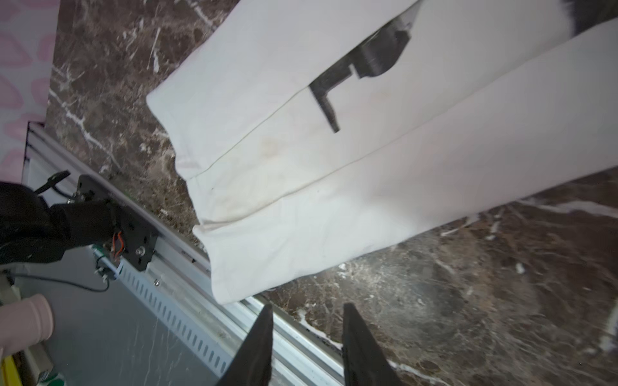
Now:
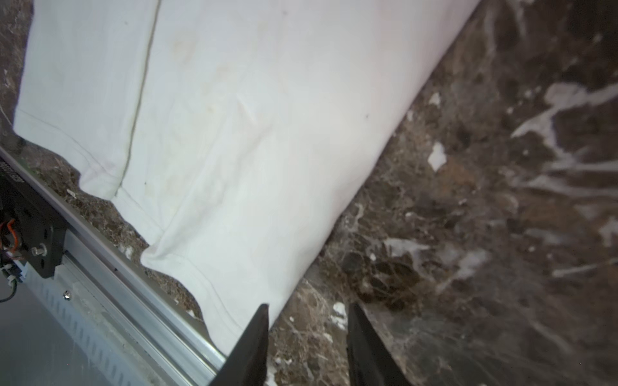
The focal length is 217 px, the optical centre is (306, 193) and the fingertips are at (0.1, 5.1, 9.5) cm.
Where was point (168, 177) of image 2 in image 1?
[226, 196]
